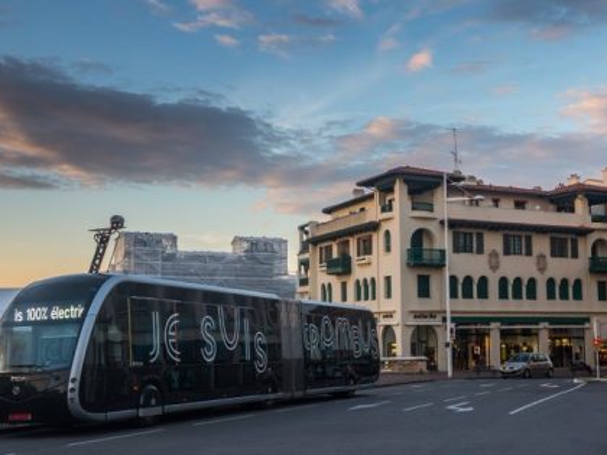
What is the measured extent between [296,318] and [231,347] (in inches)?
193

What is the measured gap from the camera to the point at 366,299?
235 feet

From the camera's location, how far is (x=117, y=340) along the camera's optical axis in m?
20.2

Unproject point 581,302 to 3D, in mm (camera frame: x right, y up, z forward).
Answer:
(21980, -5938, 74833)

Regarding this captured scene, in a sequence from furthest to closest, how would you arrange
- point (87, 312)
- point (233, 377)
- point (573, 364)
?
point (573, 364)
point (233, 377)
point (87, 312)

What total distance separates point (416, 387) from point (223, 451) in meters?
27.9

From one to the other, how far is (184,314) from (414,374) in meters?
38.7

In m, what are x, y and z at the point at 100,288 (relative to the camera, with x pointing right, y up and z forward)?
(-4.22, -1.26, 19.98)

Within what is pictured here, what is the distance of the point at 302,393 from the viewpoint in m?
29.9

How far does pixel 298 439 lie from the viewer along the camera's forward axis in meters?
17.4

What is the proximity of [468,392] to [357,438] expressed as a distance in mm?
19778

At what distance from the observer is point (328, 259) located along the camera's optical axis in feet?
248

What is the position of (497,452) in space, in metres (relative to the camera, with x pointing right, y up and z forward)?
(3.05, -3.54, 14.90)

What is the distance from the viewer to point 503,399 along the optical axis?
3070 cm

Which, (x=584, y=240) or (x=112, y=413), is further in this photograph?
(x=584, y=240)

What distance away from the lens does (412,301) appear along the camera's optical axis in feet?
221

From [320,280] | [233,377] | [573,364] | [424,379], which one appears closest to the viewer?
[233,377]

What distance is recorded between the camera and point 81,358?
62.4 ft

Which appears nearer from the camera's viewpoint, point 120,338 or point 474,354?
point 120,338

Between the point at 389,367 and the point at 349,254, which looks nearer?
the point at 389,367

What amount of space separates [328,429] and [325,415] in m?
4.52

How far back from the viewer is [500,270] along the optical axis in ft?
234

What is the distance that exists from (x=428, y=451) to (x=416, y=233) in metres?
54.0
